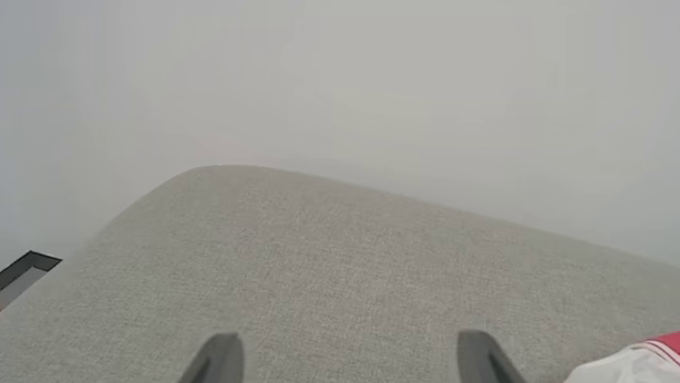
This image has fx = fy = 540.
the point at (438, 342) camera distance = 306 millimetres
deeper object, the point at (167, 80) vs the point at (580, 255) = the point at (167, 80)
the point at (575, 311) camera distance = 350 millimetres
